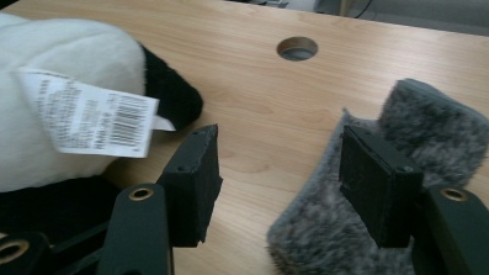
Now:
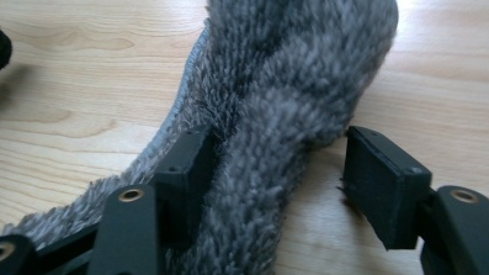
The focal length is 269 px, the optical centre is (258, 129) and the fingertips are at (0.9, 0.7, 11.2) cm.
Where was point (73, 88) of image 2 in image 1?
[232, 135]
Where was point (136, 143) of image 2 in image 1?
[286, 184]
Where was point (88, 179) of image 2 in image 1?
[255, 202]
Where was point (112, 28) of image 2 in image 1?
[254, 96]
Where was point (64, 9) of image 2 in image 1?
[214, 73]
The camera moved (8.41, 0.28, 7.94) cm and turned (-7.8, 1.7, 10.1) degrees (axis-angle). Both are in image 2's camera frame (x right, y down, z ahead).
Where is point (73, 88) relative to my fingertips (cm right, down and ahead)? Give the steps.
In image 1: (232, 135)
Lens distortion: small
Without the rotation = (232, 135) rotated by (7.8, -1.7, -10.1) degrees = (222, 104)
Disparity in x = 222 - 73 = 149 px
Pixels from centre = 222 - 258 = -36 px
Depth = (focal length × move right - pixels from centre × move ahead) / disparity = (269 × 8.41 - (-36) × 7.94) / 149 = (2262.29 - (-285.84)) / 149 = 2548.13 / 149 = 17.1 cm
Right of the camera = (x - centre x) × depth / focal length = (73 - 258) × 17.1 / 269 = -11.8 cm
Down from the camera = (y - centre y) × depth / focal length = (88 - 129) × 17.1 / 269 = -2.6 cm
From the fingertips = (right, down, depth) - fingertips = (-11.8, -2.6, 17.1) - (0.9, 0.7, 11.2) = (-12.7, -3.3, 5.9) cm
Between the fingers? no
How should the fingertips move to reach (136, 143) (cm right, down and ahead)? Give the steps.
In image 1: (286, 184)
Lens distortion: small
Without the rotation = (286, 184) rotated by (7.8, -1.7, -10.1) degrees = (283, 142)
Disparity in x = 283 - 136 = 147 px
Pixels from centre = 283 - 258 = 25 px
Depth = (focal length × move right - pixels from centre × move ahead) / disparity = (269 × 8.41 - 25 × 7.94) / 147 = (2262.29 - 198.5) / 147 = 2063.79 / 147 = 14.0 cm
Right of the camera = (x - centre x) × depth / focal length = (136 - 258) × 14.0 / 269 = -6.3 cm
Down from the camera = (y - centre y) × depth / focal length = (143 - 129) × 14.0 / 269 = 0.7 cm
From the fingertips = (right, down, depth) - fingertips = (-6.3, 0.7, 14.0) - (0.9, 0.7, 11.2) = (-7.2, 0.0, 2.8) cm
Between the fingers? no
